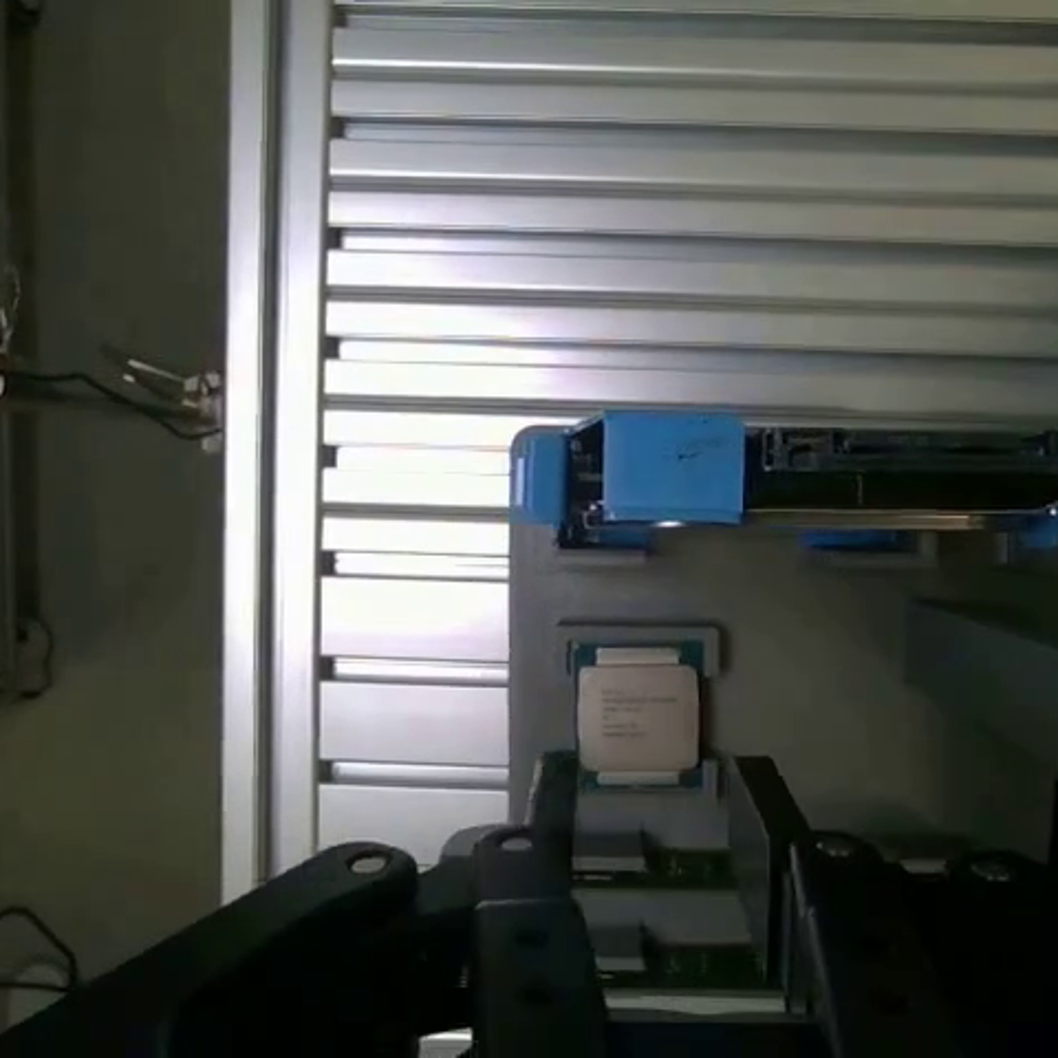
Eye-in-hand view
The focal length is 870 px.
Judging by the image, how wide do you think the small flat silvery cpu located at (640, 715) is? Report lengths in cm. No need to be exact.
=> approx. 4cm
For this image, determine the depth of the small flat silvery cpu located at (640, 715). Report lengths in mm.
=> approx. 302mm
